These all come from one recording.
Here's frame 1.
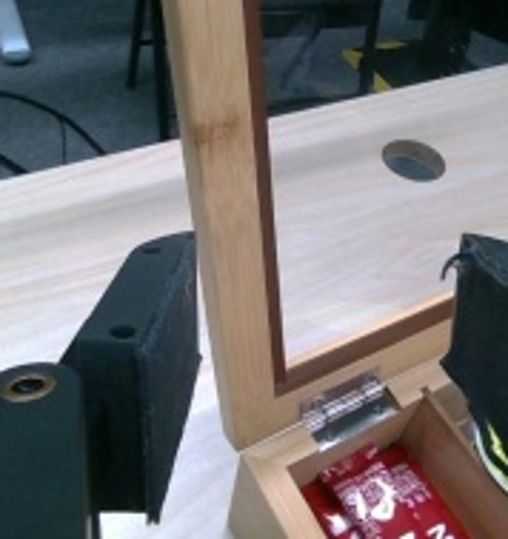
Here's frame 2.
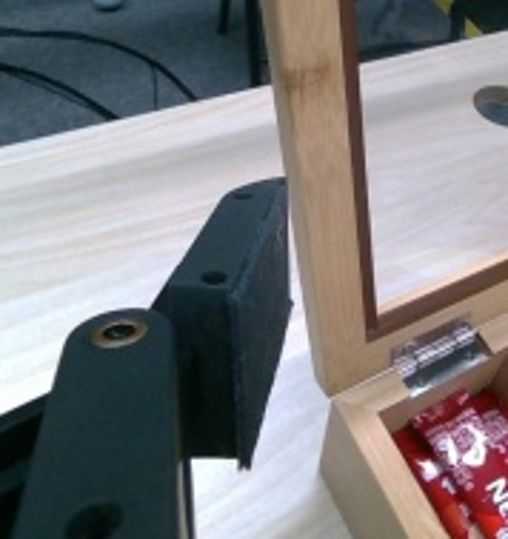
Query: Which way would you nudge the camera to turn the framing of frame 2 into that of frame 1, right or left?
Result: Right
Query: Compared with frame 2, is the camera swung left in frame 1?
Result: No
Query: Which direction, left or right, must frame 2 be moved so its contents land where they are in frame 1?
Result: Left
